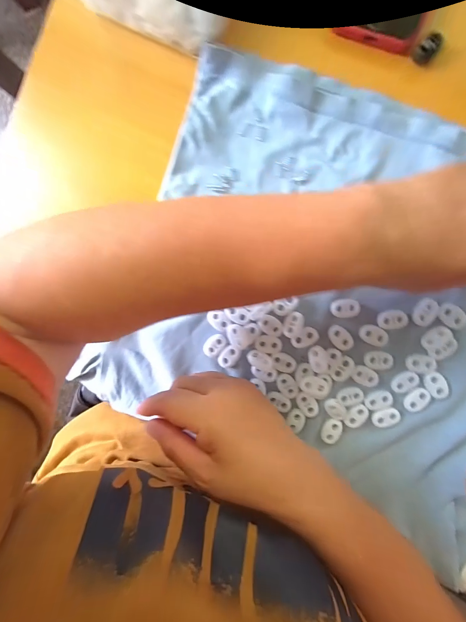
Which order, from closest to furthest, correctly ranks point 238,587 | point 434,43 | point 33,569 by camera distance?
1. point 33,569
2. point 238,587
3. point 434,43

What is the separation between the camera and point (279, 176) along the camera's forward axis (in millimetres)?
234

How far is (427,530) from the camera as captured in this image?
0.774 feet

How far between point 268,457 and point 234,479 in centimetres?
2.5

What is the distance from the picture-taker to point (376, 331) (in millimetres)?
232

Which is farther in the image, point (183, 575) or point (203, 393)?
point (203, 393)

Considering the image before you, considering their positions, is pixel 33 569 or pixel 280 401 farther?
pixel 280 401

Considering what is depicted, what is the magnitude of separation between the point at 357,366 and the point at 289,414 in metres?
0.071

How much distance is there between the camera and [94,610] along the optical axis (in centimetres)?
12.3

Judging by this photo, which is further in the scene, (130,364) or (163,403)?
(130,364)

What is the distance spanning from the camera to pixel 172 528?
0.153 m

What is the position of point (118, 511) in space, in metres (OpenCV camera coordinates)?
(-0.066, 0.116, 0.164)

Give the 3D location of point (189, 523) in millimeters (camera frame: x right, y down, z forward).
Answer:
(-25, 122, 163)

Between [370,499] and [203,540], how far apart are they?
0.157 meters

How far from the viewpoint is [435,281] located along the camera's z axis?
15.8 centimetres

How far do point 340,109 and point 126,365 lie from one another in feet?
0.923

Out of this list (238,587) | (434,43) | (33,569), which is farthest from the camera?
(434,43)

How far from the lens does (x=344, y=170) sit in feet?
0.753

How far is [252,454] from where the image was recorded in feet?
0.587

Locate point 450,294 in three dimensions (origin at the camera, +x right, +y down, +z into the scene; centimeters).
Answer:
(17.2, -1.3, 22.4)

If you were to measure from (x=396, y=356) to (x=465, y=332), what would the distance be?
56mm

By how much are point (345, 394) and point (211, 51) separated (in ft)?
0.974

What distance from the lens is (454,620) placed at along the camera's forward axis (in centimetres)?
21.0
